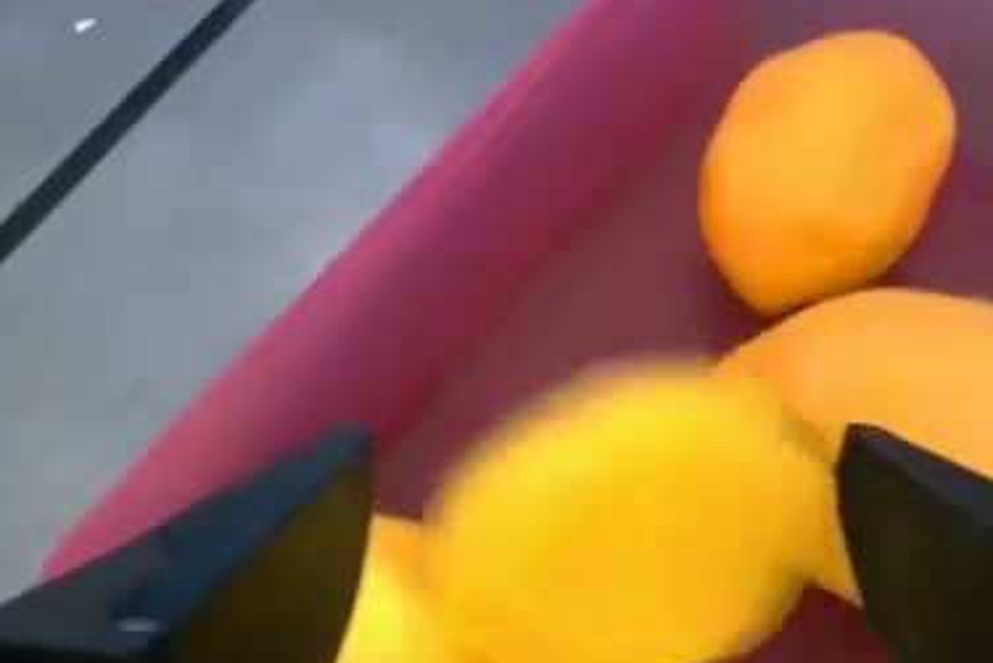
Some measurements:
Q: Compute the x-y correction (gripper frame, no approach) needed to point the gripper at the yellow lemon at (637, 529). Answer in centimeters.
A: Shift 0.7 cm to the right and 2.6 cm down.
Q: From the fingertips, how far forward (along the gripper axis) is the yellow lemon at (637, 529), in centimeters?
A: 2.3 cm along the approach axis.
